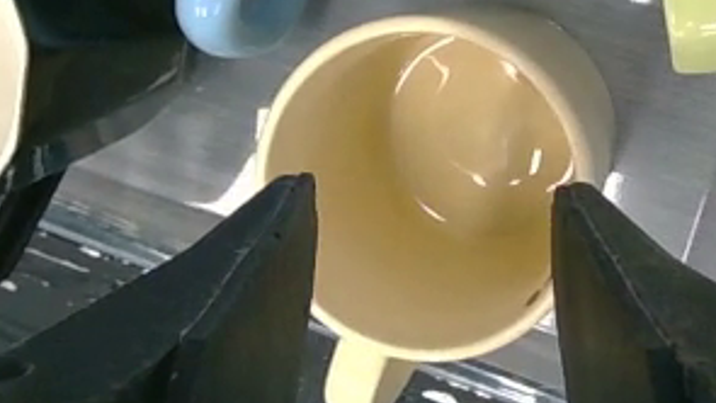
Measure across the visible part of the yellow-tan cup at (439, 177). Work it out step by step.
Physical span ≈ 7.7 cm
Opposite edges: (382, 20), (501, 346)
Apparent span = sqrt((501 - 382)^2 + (346 - 20)^2) = 347 px
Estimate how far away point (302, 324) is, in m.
0.136
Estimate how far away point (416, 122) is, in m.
0.307
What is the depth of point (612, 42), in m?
0.298
